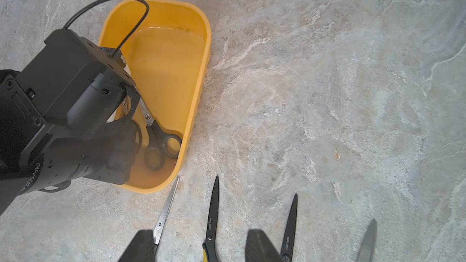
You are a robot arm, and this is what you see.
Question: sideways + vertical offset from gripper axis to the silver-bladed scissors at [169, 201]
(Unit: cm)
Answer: left by 4.7 centimeters, down by 20.9 centimeters

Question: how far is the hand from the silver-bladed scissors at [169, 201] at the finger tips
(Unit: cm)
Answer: approximately 29.9 centimeters

